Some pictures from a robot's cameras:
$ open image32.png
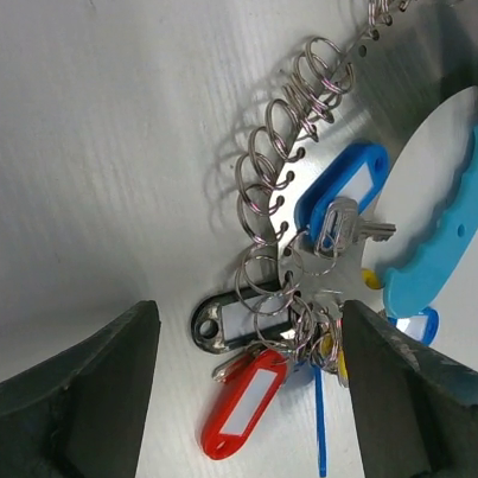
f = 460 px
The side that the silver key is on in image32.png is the right.
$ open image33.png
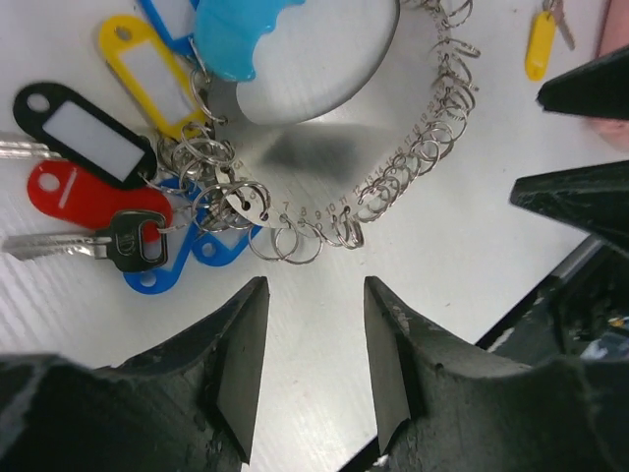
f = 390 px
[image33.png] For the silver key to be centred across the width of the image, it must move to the right.
